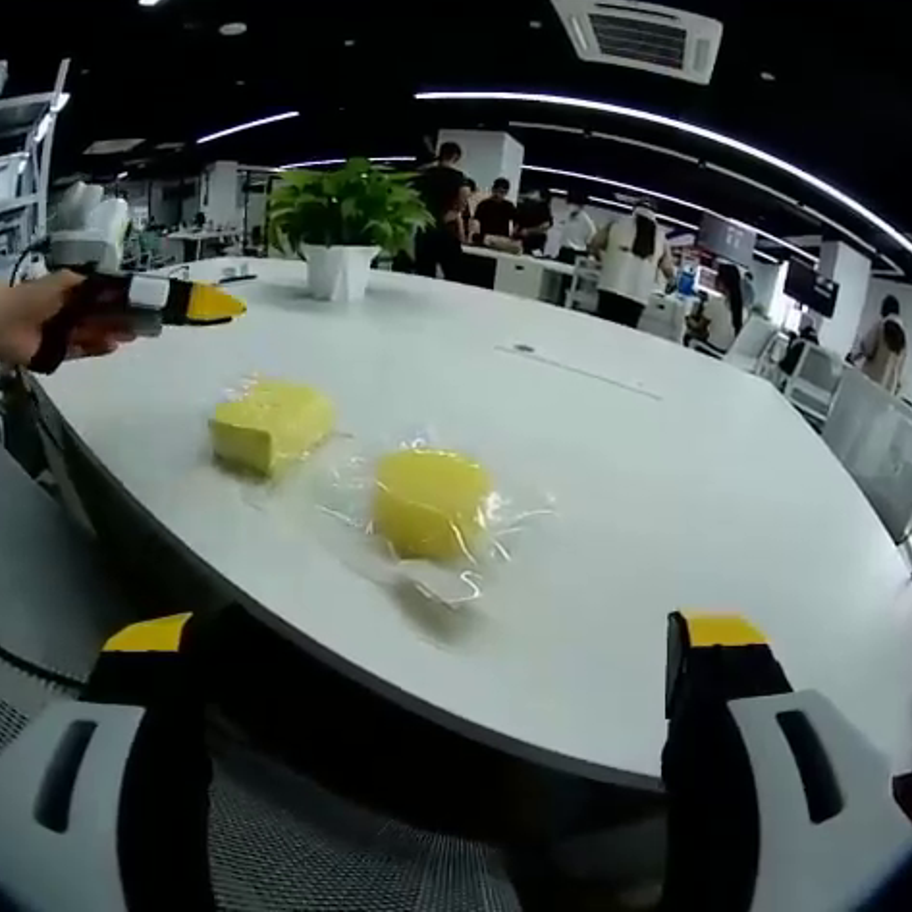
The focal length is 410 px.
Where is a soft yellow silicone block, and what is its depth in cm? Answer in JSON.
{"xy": [434, 492], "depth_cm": 25.0}
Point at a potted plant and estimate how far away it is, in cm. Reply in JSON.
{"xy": [361, 209], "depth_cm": 72.7}
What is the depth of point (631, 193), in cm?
504.9
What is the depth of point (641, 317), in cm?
270.1
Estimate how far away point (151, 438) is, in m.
0.32
